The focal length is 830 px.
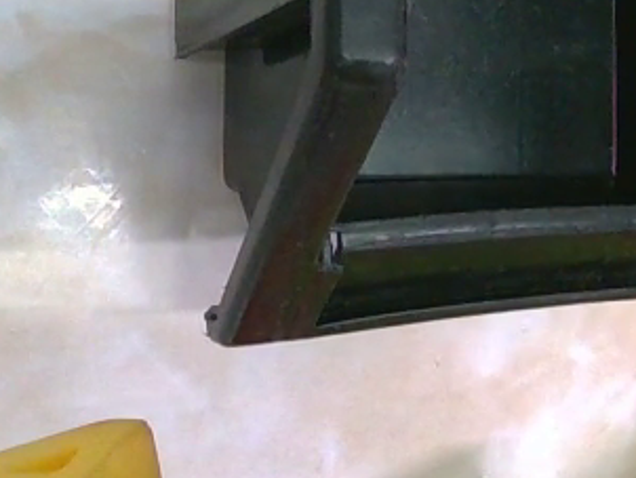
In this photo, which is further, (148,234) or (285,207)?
(148,234)

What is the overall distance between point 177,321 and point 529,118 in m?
0.092

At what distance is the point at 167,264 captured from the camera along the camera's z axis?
0.536 feet

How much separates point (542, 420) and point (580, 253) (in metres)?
0.065

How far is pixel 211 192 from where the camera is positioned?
0.166m

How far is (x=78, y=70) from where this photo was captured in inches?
6.08

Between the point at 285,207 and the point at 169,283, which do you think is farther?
the point at 169,283

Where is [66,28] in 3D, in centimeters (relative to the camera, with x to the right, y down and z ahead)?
(-4.6, -3.8, 15.3)

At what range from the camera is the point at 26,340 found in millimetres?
155

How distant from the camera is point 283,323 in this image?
135mm

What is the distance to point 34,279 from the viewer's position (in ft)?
0.507

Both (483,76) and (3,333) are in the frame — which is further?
(483,76)

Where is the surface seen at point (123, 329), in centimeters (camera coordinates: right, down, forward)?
(-3.6, 1.7, 16.1)

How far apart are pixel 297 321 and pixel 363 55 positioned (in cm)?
5.7

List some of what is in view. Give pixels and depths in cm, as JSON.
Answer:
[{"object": "empty black plastic bin", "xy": [373, 74], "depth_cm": 9.2}]

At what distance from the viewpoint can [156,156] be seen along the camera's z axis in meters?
0.161

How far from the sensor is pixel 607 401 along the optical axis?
0.209 meters

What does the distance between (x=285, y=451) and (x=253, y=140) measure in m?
0.070
